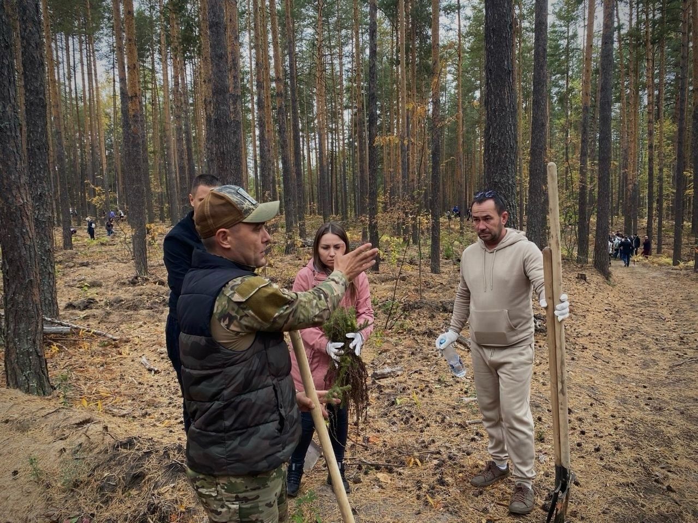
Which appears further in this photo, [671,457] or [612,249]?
[612,249]

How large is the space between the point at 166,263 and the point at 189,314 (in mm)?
1249

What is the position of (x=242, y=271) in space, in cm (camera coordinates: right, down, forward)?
(-49, 4, 191)

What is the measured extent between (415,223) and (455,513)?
10296 mm

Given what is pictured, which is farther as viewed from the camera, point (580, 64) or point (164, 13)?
point (580, 64)

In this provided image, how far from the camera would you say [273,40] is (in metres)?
17.0

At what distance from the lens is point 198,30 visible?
2078 cm

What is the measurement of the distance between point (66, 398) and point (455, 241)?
19341 mm

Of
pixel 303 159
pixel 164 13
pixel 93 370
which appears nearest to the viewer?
pixel 93 370

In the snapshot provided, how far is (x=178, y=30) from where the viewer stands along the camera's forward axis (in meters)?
21.0

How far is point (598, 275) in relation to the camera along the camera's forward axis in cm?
1477

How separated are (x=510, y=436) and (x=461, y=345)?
4.42m

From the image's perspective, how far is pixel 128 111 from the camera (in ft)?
42.3

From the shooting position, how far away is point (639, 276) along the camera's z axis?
16.5 m

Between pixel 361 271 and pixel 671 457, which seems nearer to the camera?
pixel 361 271

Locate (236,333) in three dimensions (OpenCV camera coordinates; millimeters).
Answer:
(-474, 303, 1766)

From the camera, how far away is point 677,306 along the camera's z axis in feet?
36.8

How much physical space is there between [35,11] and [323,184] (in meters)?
24.4

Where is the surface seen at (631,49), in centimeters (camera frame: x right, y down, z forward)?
(1636, -1229, 2417)

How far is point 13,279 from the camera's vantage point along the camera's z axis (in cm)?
488

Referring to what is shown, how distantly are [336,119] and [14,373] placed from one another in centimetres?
2790

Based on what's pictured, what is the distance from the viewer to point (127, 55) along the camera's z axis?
12281mm

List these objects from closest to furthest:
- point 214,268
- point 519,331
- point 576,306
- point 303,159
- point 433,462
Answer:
point 214,268
point 519,331
point 433,462
point 576,306
point 303,159
